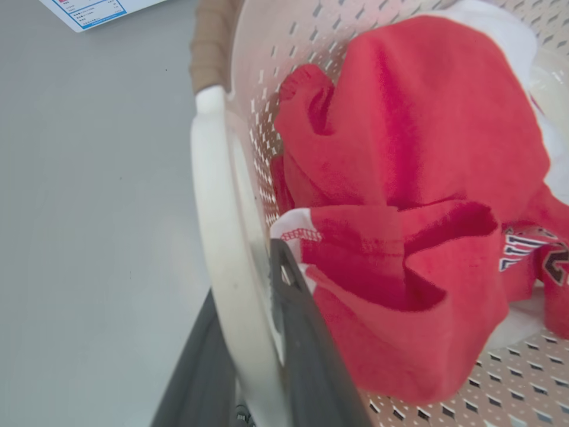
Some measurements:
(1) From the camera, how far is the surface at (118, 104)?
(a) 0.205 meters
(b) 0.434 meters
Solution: a
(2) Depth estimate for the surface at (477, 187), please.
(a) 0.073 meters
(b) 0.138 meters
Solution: b
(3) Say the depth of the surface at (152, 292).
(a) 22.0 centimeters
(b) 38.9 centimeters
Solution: a
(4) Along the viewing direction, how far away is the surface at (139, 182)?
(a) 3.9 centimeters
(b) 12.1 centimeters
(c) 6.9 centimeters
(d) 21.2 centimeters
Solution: d
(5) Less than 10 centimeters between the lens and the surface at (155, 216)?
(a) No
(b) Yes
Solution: a
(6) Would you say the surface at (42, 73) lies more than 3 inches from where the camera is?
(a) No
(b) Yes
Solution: b
